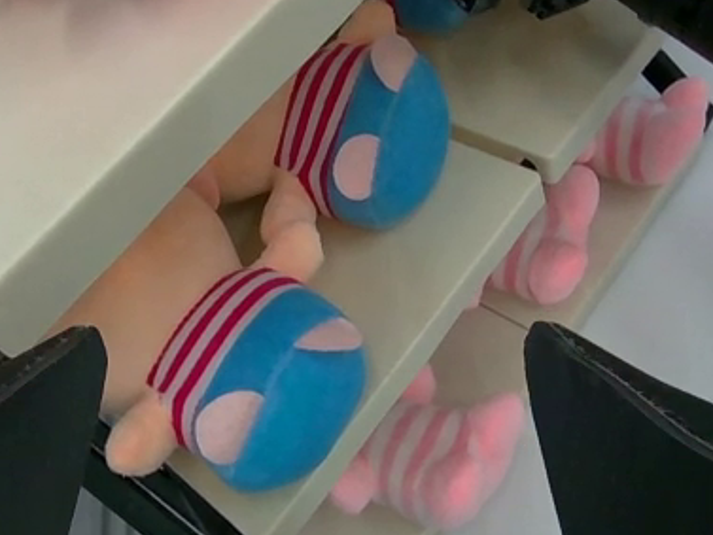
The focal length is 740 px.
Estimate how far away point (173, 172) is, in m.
0.187
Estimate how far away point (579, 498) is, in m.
0.115
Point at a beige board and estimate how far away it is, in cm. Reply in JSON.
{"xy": [534, 86], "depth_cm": 40.9}
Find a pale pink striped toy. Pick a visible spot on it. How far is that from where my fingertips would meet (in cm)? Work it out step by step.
Where the fingertips would meet: pixel (311, 343), depth: about 14.9 cm
Pale pink striped toy: pixel (543, 267), depth: about 50.3 cm
Ahead = object depth - fingertip depth = 50.3 - 14.9 = 35.4 cm
Right of the fingertips: about 16.1 cm
Down from the fingertips: about -0.6 cm
Straight-line distance = sqrt(ahead^2 + right^2 + down^2) = sqrt(35.4^2 + 16.1^2 + (-0.6)^2) = 38.9 cm
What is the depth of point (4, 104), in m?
0.201
